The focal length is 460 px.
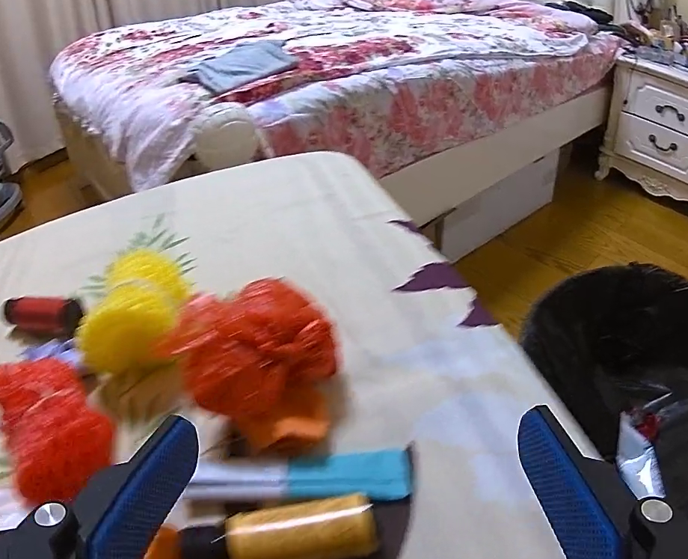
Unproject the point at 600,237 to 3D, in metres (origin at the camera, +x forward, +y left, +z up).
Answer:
(1.383, -0.867, 0.149)

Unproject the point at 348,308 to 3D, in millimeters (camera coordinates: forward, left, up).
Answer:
(258, -3, -16)

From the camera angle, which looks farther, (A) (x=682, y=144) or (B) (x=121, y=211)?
(A) (x=682, y=144)

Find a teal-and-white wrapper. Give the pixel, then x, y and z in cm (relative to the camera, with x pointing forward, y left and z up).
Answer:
[319,477], at (16.8, 1.0, -7.7)

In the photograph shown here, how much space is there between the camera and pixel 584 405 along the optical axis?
0.360 m

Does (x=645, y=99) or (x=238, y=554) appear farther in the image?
(x=645, y=99)

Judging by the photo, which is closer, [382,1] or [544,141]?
[544,141]

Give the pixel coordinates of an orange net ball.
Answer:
(256, 346)

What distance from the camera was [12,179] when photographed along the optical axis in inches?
86.18

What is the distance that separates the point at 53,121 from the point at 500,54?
252.1 cm

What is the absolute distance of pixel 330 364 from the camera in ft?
0.669

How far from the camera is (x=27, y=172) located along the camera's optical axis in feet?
7.521

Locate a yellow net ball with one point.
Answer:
(134,308)

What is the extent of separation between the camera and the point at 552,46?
45.43 inches

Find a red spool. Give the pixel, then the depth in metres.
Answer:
(38,313), 0.241 metres

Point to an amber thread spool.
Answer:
(301,534)

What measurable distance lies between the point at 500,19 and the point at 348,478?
1.690m

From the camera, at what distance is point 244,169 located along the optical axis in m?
0.418

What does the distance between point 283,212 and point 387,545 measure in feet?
0.837

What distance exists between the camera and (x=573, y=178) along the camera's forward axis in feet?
5.633

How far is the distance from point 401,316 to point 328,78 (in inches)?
24.18

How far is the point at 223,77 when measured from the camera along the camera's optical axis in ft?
2.275
